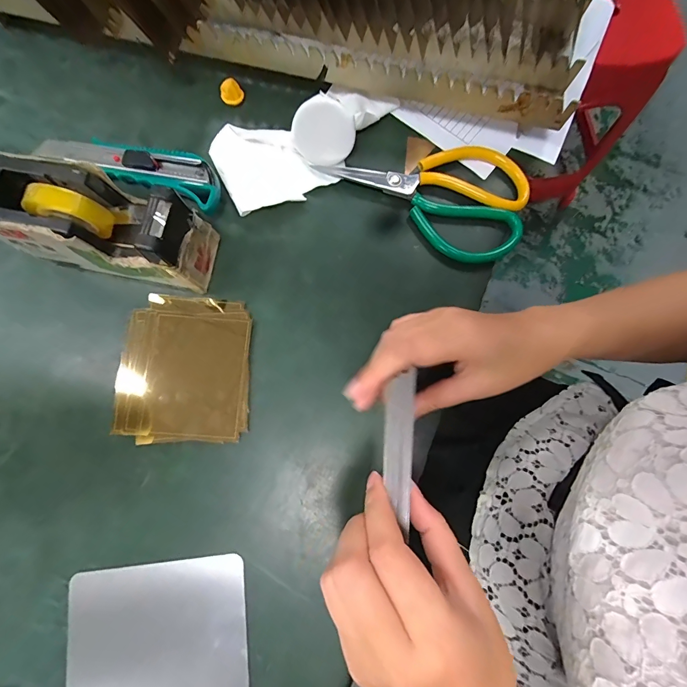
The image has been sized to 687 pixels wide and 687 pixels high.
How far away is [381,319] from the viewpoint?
30.3 cm

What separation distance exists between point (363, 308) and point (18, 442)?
29.4 cm

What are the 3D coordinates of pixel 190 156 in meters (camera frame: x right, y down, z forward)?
(-0.130, -0.158, 0.301)

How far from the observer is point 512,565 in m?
0.328

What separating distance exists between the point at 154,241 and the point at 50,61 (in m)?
0.278

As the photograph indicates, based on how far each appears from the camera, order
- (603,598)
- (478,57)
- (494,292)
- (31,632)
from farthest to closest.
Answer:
(494,292) → (478,57) → (31,632) → (603,598)

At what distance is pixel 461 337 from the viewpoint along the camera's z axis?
230mm

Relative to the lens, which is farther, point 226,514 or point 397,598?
point 226,514

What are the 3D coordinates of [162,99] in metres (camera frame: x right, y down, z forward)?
(-0.169, -0.228, 0.334)

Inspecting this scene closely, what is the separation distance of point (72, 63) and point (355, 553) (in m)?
0.488

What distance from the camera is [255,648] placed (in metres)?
0.258

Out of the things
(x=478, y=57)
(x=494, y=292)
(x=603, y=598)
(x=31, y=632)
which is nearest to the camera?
(x=603, y=598)

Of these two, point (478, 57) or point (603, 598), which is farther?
point (478, 57)

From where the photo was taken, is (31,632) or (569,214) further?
(569,214)

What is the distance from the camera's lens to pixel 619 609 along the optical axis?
0.663 ft

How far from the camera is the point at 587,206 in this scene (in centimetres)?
105.4

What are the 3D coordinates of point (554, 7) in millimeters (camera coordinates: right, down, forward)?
(178, -284, 301)

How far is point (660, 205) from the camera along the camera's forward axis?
3.411 feet

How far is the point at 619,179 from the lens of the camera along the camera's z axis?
103.5cm

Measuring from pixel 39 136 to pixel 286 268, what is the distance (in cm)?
26.4

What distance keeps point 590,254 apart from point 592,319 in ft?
3.009

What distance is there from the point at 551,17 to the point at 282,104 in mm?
249

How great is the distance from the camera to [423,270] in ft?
1.021
